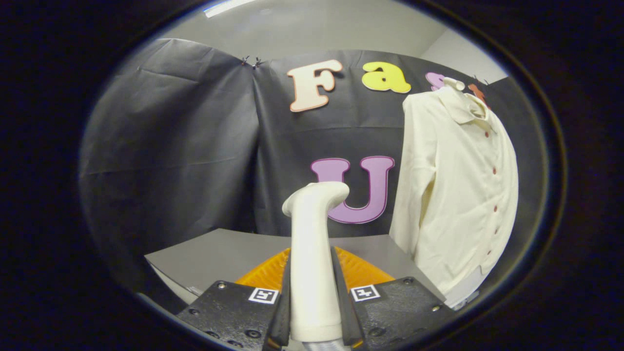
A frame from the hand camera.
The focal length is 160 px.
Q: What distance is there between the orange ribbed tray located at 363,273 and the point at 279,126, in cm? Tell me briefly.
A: Somewhere around 66.0 centimeters.
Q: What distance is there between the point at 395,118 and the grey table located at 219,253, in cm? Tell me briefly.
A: Somewhere around 73.3 centimeters.
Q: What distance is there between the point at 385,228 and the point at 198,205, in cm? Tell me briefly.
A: Somewhere around 66.0 centimeters.
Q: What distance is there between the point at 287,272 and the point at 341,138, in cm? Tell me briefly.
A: Somewhere around 55.9 centimeters.
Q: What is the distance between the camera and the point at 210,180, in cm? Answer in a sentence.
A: Its depth is about 42.4 centimeters.
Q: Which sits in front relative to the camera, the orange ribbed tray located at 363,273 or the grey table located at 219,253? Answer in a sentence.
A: That's the orange ribbed tray.
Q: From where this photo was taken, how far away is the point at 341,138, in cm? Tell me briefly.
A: Approximately 57.7 centimeters.
